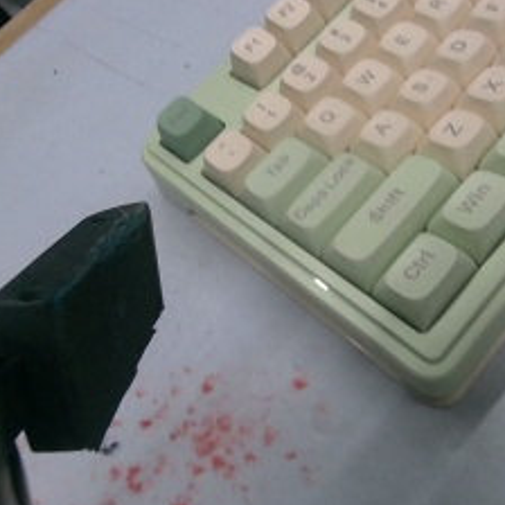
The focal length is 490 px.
**Question:** If the two vertical halves of the frame changed places, would the Ctrl key at (415, 289) be found to the right of the centre line?
**Answer:** No

**Question:** Suppose someone pokes the keyboard at (397, 113) so it slides right in the picture; does it go away from the centre or toward the centre of the frame?
**Answer:** Away from the centre

**Question:** Say the Ctrl key at (415, 289) is blown rightward. Does it drift toward the edge or the middle of the image?
**Answer:** The edge

